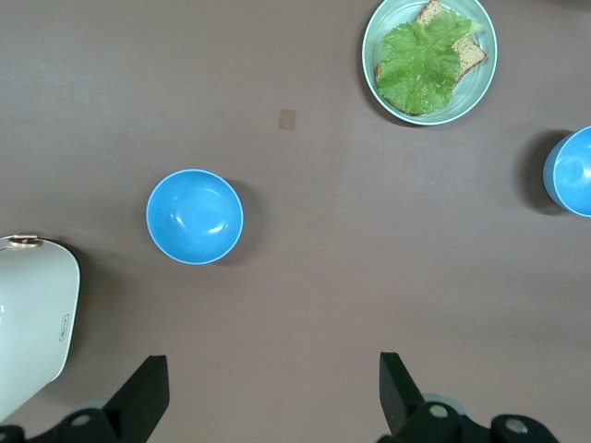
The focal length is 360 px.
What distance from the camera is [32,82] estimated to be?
517mm

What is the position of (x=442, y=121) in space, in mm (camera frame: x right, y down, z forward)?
(213, -154, 526)

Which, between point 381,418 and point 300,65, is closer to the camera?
point 300,65

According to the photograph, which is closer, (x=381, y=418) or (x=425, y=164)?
(x=425, y=164)

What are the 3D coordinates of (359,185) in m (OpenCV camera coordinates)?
(0.095, -0.062, 0.558)

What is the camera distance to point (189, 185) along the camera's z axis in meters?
0.524

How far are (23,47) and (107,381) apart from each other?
0.525 meters

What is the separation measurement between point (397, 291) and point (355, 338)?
10.5 centimetres

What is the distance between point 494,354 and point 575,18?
54.3cm

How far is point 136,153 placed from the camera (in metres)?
0.538

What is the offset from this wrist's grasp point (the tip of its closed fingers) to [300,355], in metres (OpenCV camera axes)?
(0.014, 0.154, 0.428)

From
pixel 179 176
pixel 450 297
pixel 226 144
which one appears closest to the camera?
pixel 179 176

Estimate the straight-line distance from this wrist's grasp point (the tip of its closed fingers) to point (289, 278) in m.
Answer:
0.411

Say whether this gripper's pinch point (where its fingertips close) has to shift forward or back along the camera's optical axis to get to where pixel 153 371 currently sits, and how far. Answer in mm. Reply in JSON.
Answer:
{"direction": "back", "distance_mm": 29}

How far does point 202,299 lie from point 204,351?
0.088 m

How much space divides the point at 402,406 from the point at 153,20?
1.920 feet

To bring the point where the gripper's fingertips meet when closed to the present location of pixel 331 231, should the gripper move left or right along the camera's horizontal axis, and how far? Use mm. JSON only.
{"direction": "right", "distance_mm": 62}

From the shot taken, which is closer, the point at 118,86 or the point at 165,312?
the point at 118,86

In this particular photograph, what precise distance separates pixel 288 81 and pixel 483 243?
401 mm

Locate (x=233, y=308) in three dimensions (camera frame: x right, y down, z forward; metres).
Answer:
(-0.105, 0.134, 0.577)

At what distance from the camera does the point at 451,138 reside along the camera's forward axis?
1.817ft

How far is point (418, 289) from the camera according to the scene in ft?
1.919

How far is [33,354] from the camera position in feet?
1.546

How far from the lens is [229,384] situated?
59.5cm

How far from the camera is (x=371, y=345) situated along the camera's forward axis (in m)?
0.595

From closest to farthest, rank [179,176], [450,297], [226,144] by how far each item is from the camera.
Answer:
[179,176], [226,144], [450,297]

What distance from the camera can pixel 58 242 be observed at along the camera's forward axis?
551mm
